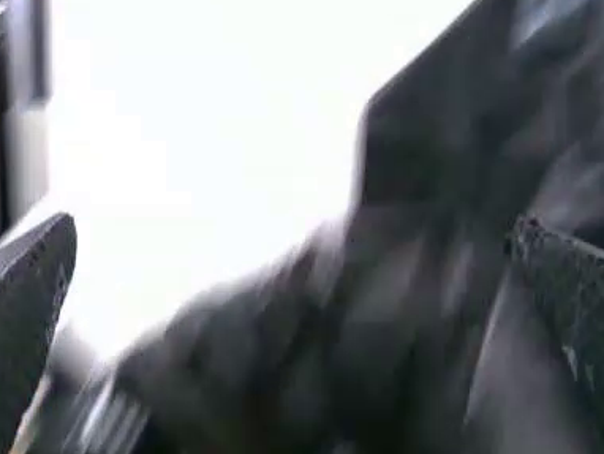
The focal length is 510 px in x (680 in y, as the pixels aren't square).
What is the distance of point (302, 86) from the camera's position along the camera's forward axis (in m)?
0.611

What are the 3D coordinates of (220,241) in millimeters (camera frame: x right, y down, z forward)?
(-114, 14, 699)

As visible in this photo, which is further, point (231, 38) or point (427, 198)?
point (231, 38)

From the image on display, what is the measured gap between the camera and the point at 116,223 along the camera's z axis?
81.5 cm

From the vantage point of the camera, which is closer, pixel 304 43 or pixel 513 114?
pixel 513 114

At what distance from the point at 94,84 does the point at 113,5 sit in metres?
0.105

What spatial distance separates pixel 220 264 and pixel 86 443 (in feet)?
1.437

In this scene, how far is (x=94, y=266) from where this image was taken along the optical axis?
856 mm

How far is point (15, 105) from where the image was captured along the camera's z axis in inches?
49.01

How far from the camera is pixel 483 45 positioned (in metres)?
0.457

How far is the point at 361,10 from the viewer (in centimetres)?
56.6

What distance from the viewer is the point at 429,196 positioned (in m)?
0.484

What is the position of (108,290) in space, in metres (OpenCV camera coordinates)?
(-0.332, 0.081, 0.844)

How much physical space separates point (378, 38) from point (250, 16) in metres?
0.174

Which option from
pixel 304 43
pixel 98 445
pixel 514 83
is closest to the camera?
pixel 98 445

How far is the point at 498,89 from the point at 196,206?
417 millimetres

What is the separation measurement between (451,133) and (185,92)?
1.272 ft

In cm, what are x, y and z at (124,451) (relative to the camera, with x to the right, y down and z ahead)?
(-9.9, 9.3, 27.4)

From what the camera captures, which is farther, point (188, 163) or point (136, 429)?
point (188, 163)

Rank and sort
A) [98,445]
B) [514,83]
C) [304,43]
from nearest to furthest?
[98,445] < [514,83] < [304,43]

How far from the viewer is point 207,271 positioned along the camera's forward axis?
2.344 ft

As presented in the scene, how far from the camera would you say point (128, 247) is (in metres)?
0.805

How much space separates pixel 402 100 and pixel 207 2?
1.036 ft
